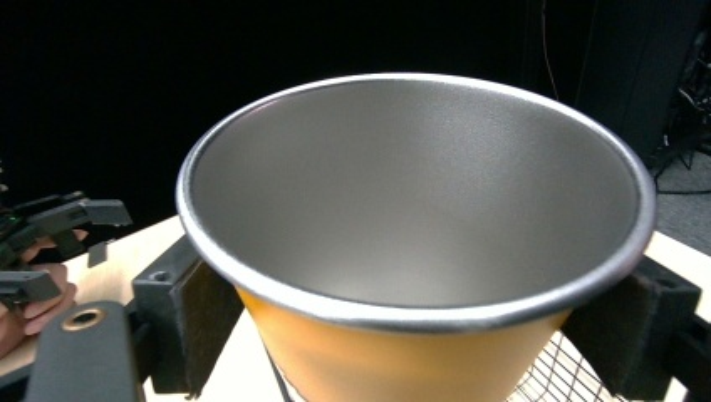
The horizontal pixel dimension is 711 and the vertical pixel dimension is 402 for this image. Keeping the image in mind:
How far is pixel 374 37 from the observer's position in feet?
3.54

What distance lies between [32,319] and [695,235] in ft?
5.23

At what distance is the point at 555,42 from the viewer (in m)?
1.33

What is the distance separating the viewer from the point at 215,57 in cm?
91.5

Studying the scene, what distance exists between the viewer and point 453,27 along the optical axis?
1.17m

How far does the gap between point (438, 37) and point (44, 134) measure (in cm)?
110.8

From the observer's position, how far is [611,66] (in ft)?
4.31

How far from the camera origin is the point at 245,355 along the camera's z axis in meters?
0.31

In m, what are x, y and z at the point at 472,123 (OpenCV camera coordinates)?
(0.031, -0.021, 0.097)

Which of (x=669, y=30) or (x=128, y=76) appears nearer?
(x=128, y=76)

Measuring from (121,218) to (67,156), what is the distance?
0.72 meters

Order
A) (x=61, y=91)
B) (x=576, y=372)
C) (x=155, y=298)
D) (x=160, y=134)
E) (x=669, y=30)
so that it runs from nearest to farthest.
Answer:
(x=155, y=298) < (x=576, y=372) < (x=61, y=91) < (x=160, y=134) < (x=669, y=30)

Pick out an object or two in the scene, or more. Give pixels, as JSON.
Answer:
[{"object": "cup", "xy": [394, 352]}]

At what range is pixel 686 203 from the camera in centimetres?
124.7

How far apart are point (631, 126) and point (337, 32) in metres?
1.13

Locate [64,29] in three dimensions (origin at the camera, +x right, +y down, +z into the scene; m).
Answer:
(-0.612, -0.362, 0.763)

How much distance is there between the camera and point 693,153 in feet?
4.72

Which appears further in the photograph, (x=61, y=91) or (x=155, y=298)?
(x=61, y=91)
